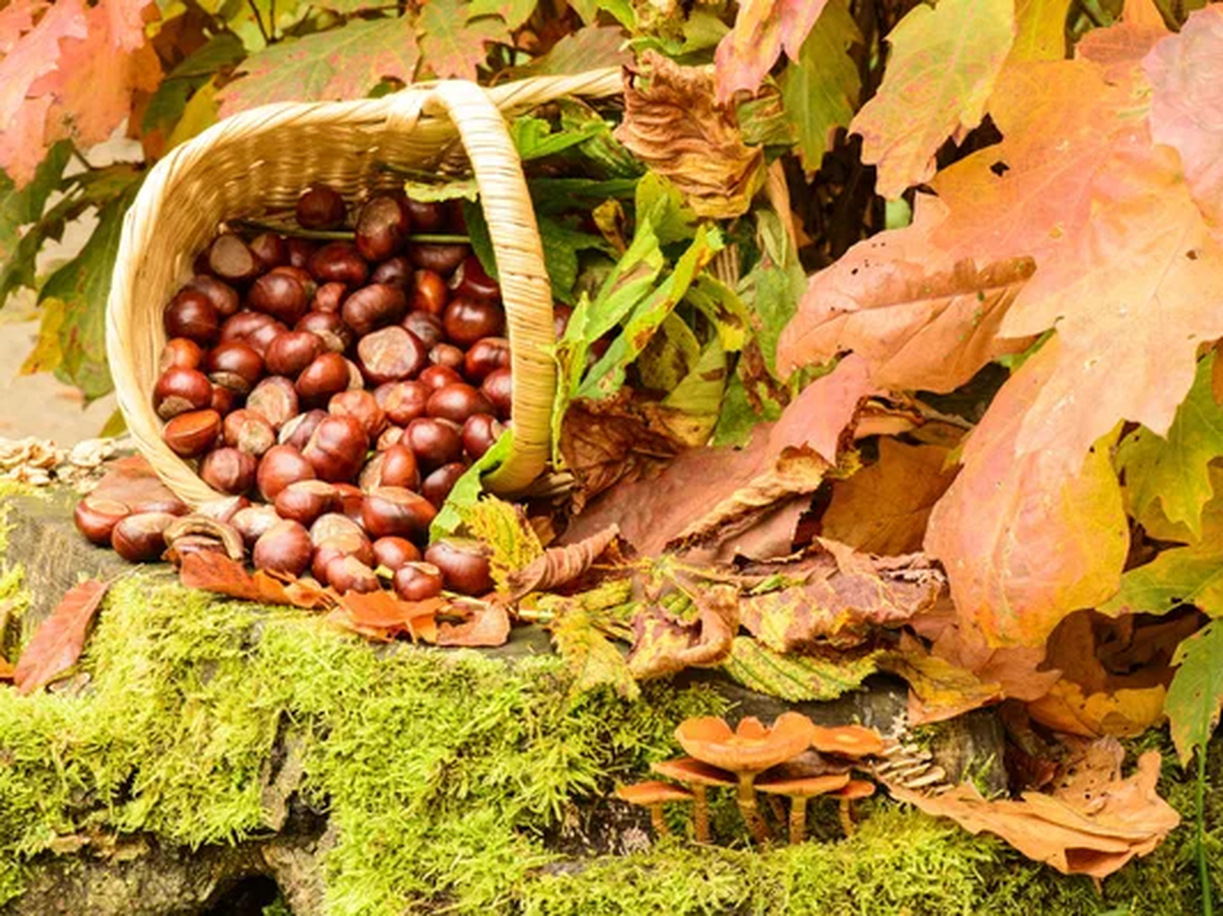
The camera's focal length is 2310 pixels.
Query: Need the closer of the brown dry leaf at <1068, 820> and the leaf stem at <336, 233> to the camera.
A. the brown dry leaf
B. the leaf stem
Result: A
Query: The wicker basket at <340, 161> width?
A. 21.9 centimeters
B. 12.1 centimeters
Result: A
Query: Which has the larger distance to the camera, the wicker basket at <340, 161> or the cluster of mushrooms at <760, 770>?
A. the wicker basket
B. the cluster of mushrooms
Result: A
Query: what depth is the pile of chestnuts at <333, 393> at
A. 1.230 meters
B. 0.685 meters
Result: A
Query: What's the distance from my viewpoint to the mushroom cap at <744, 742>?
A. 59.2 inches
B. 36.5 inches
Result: B
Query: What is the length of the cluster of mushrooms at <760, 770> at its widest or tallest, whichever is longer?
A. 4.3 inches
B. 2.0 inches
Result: A
